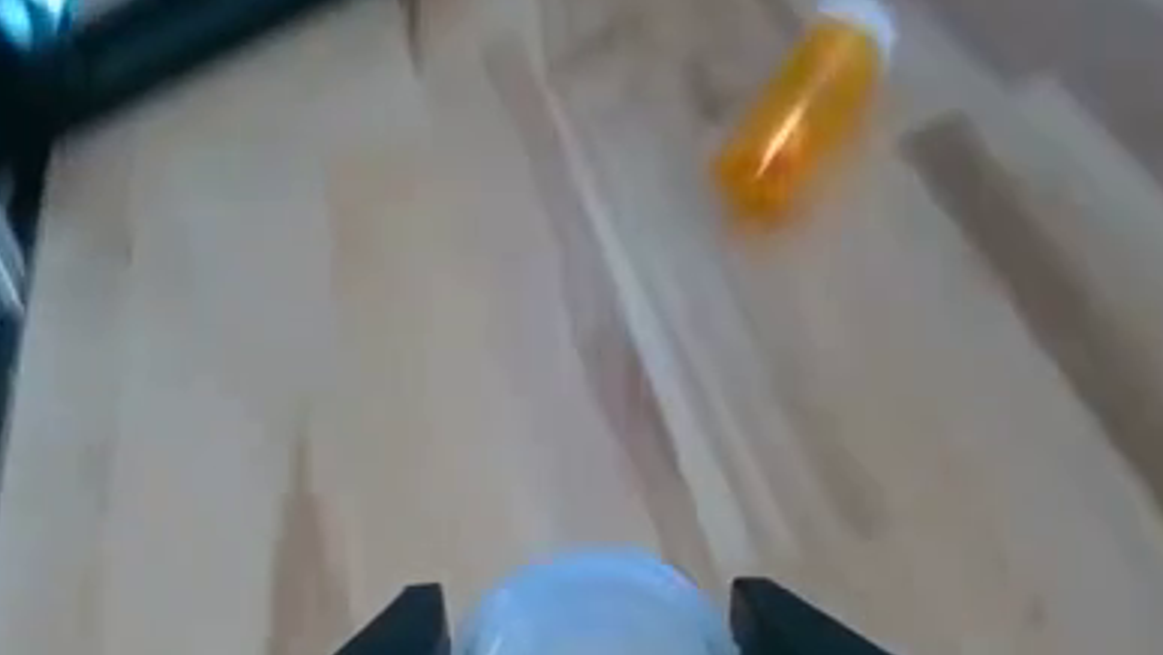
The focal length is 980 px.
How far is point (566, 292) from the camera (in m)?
0.286
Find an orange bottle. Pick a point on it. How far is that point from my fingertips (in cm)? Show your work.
Where the fingertips would meet: pixel (594, 622), depth ~ 10.9 cm
Orange bottle: pixel (806, 100), depth ~ 27.3 cm
Forward = object depth - fingertip depth = 27.3 - 10.9 = 16.4 cm
Right of the fingertips ~ 7.5 cm
Down from the fingertips ~ -11.8 cm
Distance = sqrt(forward**2 + right**2 + down**2) = sqrt(16.4**2 + 7.5**2 + (-11.8)**2) = 21.6 cm
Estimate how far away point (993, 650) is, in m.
0.192
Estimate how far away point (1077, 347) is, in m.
0.219
